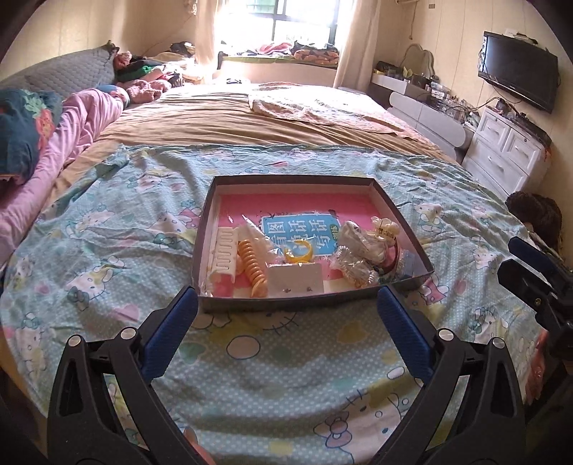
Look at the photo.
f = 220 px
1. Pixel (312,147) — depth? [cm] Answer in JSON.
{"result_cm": 56.5}
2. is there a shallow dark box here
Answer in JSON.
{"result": true}
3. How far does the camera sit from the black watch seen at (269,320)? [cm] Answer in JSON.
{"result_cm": null}
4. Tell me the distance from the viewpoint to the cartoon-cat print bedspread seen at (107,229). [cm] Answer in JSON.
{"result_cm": 29.6}
